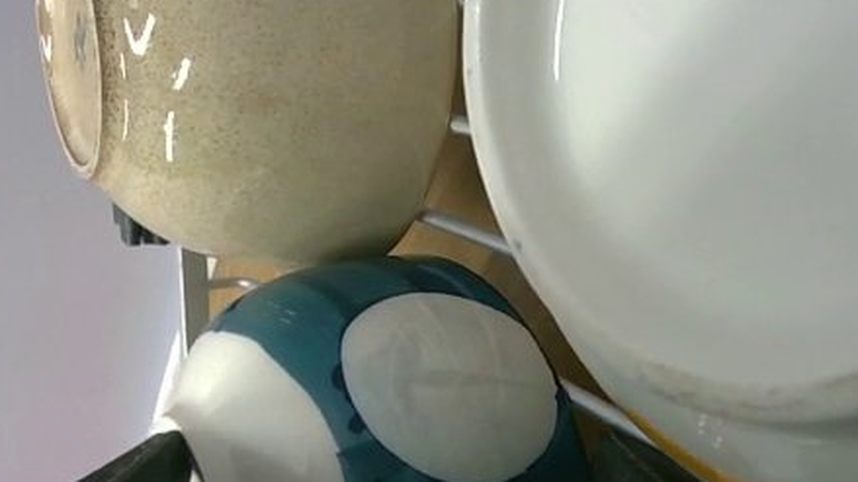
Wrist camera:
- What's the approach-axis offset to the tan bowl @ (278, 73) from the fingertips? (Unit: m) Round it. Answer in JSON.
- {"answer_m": 0.05}
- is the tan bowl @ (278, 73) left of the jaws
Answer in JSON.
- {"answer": true}
